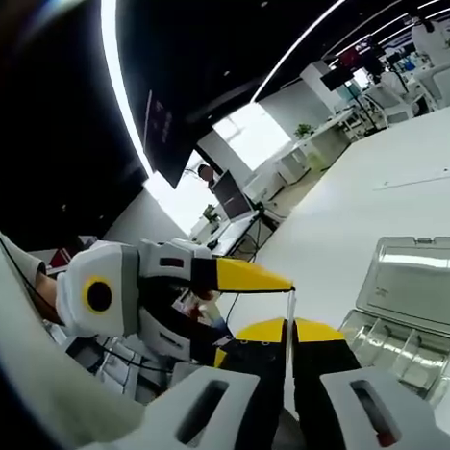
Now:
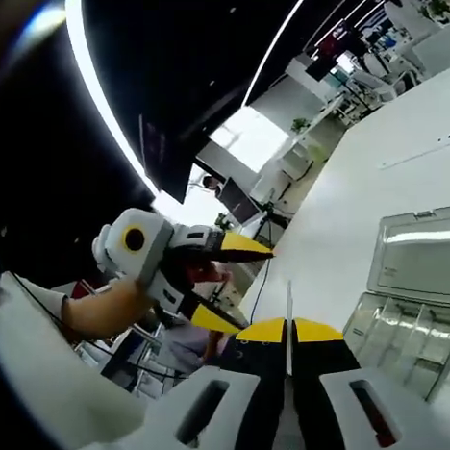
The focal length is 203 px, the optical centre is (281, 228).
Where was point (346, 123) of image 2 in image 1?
[350, 137]
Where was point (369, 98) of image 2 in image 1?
[377, 116]
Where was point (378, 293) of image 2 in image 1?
[367, 312]
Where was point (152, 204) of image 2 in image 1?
[144, 183]
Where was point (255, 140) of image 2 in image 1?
[257, 138]
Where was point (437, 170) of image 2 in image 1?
[439, 199]
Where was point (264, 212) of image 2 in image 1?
[256, 211]
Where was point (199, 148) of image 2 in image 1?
[201, 135]
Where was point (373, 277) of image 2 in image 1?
[364, 295]
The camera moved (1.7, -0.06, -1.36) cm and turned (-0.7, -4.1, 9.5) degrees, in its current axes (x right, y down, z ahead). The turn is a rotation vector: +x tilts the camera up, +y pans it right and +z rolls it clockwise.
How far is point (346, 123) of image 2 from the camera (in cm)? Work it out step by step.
Match in image 1: (350, 137)
Lens distortion: too large to triangulate
Depth ~ 392.7 cm
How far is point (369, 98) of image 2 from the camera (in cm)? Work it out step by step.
Match in image 1: (377, 116)
Lens distortion: too large to triangulate
Depth ~ 352.3 cm
